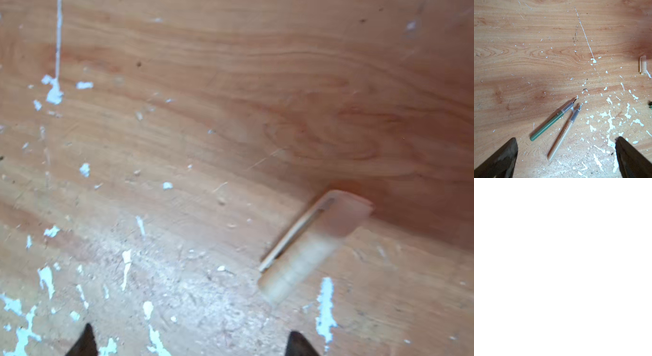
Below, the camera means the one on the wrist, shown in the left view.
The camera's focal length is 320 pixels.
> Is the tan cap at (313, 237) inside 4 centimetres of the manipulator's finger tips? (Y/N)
N
